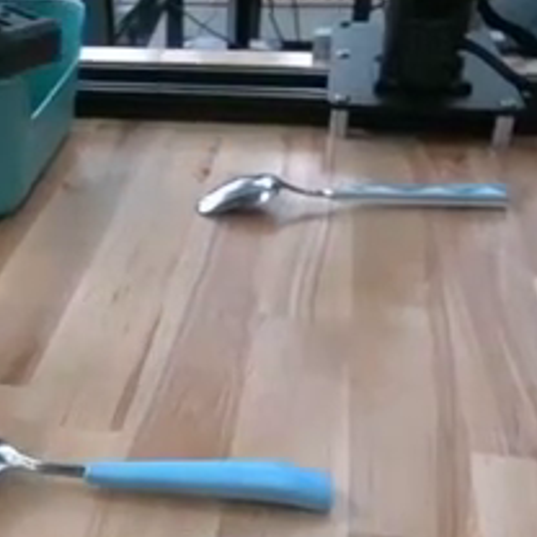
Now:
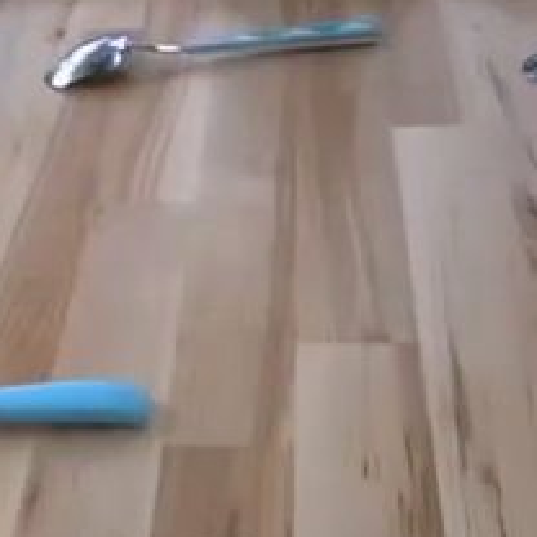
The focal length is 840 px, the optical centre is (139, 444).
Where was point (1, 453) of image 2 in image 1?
[184, 523]
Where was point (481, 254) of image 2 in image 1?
out of view
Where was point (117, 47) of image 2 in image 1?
[263, 186]
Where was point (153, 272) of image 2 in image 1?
[319, 377]
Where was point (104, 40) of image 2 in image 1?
[248, 179]
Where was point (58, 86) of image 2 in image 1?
[207, 213]
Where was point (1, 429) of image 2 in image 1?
[183, 501]
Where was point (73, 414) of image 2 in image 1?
[261, 492]
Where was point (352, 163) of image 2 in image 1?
[499, 304]
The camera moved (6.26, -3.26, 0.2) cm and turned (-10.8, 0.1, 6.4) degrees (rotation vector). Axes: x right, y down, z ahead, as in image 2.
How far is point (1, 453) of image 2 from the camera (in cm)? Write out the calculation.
Same point in image 1: (184, 523)
Lens distortion: small
Without the rotation = (184, 523) rotated by (10.8, -0.1, -6.4) degrees = (182, 359)
Shift in x = 182 - 1 = 181 px
Pixels from centre = 182 - 139 = 43 px
Depth = (focal length * move right - pixels from centre * move ahead) / shift = (840 * 6.26 - 43 * 0.2) / 181 = (5258.4 - 8.6) / 181 = 5249.8 / 181 = 29.0 cm
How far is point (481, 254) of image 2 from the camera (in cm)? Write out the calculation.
Same point in image 1: out of view, so can't triangulate
Depth ~ 32.5 cm
